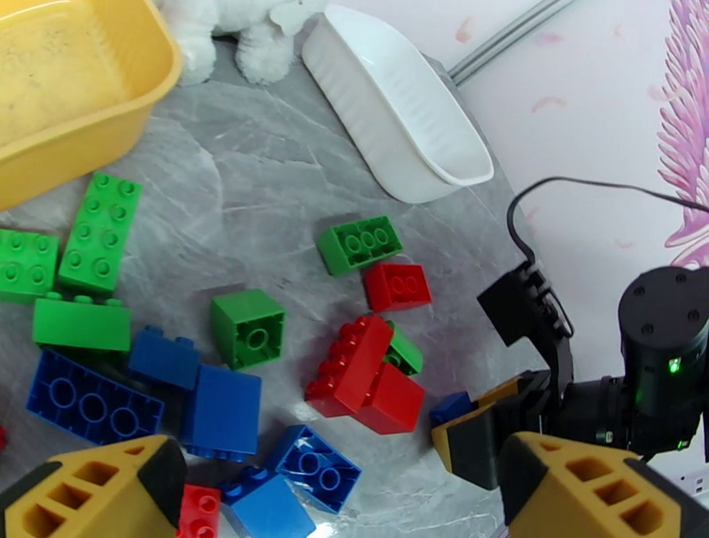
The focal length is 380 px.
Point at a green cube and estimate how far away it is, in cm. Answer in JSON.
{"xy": [248, 327], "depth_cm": 18.8}
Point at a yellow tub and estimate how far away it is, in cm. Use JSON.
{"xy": [80, 80], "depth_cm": 18.0}
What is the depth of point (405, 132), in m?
0.286
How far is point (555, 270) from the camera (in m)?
0.601
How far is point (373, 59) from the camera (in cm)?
42.5
